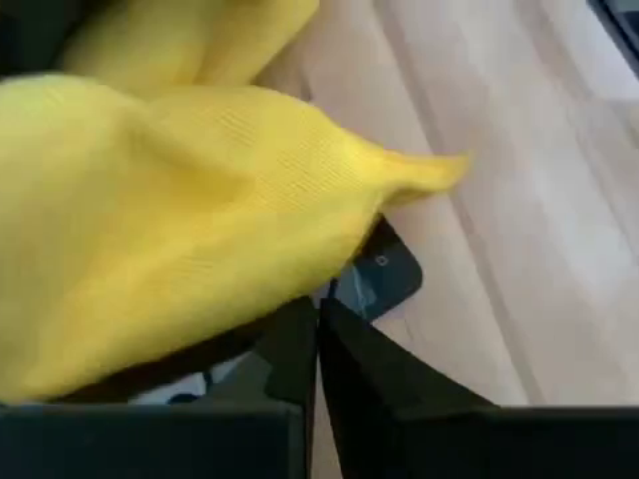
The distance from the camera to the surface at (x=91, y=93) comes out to 91 millimeters.
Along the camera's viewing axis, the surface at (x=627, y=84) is 228 millimeters out.
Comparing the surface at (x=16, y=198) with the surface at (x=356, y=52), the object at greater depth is the surface at (x=356, y=52).
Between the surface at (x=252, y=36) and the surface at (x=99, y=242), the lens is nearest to the surface at (x=99, y=242).
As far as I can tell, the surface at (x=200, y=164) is 110 millimeters from the camera.
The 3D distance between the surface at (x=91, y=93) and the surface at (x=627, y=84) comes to 249 millimeters.
